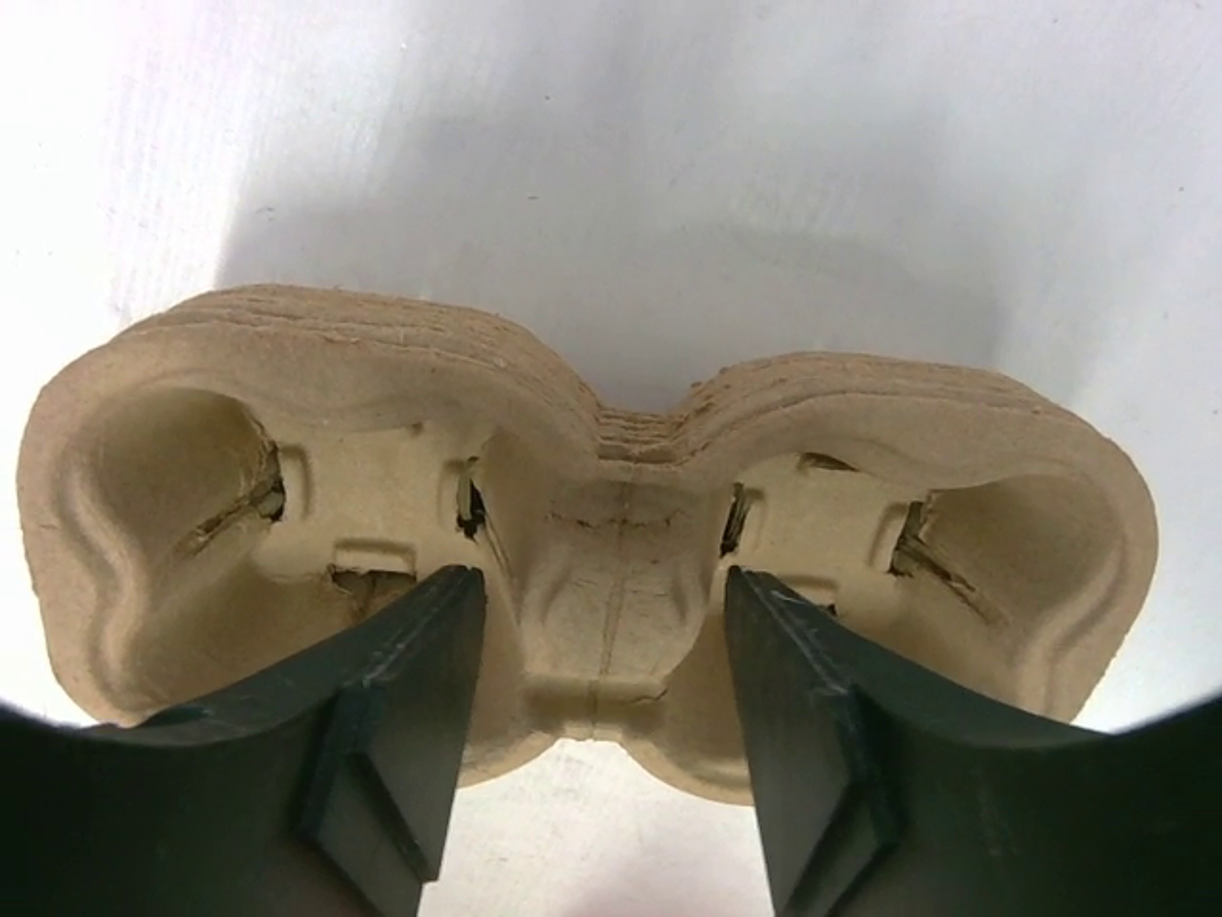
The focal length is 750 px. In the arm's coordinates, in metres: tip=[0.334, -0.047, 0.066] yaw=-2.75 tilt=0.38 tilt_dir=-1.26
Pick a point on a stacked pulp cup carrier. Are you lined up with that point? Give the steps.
Stacked pulp cup carrier: pixel (594, 480)
Spot straight below the gripper: (592, 550)
Offset right in the image: about 0.000 m
Offset up in the image: about 0.019 m
Image right, in the arm's axes = (cos(yaw), sin(yaw)) = (cos(-2.75), sin(-2.75)) = (-0.924, -0.382)
Image up, in the arm's axes = (-sin(yaw), cos(yaw)) = (0.382, -0.924)
Move = offset right * image right + offset up * image up = 0.000 * (-0.924, -0.382) + 0.019 * (0.382, -0.924) = (0.007, -0.018) m
New position = tip + move = (0.334, -0.047) + (0.007, -0.018) = (0.341, -0.065) m
Length of the move = sqrt(0.007^2 + (-0.018)^2) = 0.019 m
Lined up (within 0.02 m)? 0.019 < 0.02, so yes
